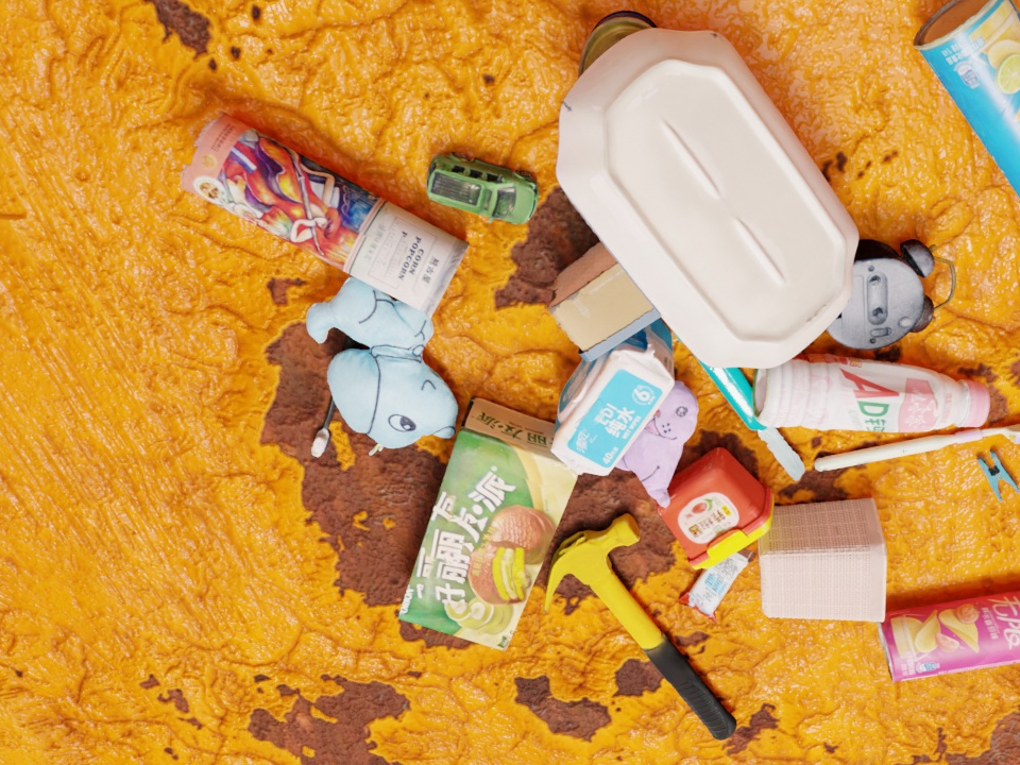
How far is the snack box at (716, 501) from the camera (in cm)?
89.8
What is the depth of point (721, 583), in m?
0.954
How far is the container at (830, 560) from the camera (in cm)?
91.5
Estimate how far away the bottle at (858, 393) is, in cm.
84.3
